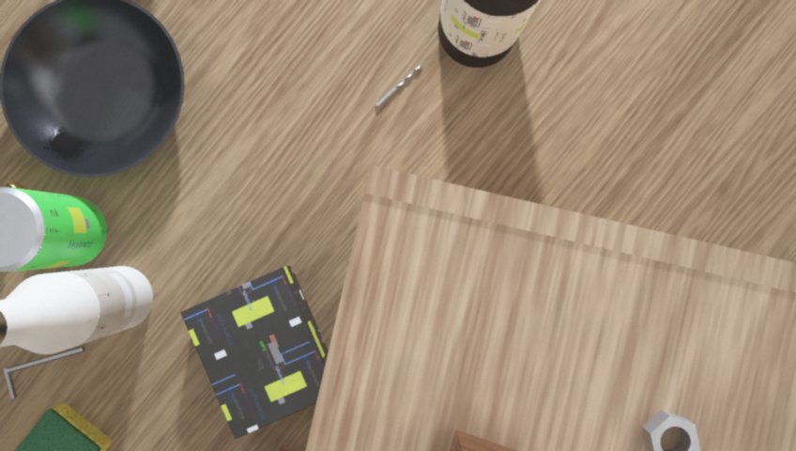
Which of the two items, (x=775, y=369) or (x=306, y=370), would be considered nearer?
(x=775, y=369)

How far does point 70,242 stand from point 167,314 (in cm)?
11.5

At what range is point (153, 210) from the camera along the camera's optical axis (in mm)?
645

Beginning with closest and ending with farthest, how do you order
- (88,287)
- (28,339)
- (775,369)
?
(775,369) < (28,339) < (88,287)

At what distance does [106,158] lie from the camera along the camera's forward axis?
0.63m

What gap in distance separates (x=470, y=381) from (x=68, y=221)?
1.368 ft

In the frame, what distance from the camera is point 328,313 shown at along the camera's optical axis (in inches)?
25.32

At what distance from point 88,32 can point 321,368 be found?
1.256 ft

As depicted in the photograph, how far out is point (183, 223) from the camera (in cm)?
64.5

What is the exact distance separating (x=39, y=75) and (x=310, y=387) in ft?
1.26

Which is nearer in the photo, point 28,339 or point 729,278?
point 729,278

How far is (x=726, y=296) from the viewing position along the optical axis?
297mm

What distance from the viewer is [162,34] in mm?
614

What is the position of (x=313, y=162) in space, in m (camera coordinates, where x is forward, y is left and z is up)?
(0.646, 0.080, 0.061)

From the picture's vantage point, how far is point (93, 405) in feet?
2.10

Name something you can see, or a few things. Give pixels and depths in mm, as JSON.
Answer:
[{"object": "can", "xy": [48, 230], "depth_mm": 532}, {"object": "nut", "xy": [665, 423], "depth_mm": 286}]

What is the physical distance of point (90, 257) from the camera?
0.63 metres

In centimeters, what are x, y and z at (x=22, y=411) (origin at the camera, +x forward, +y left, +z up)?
(64.1, 35.7, -17.6)
